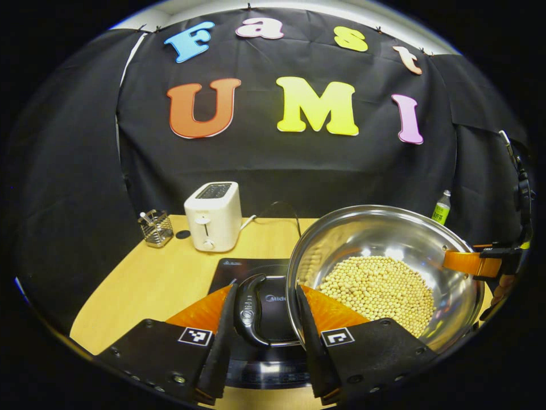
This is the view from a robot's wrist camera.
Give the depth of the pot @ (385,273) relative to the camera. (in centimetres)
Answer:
19.1
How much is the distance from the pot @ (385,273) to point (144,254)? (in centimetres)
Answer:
56.8
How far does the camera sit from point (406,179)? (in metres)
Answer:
0.684
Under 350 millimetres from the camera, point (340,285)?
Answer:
Yep
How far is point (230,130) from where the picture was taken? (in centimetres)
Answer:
63.3
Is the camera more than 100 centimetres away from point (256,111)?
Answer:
Nope
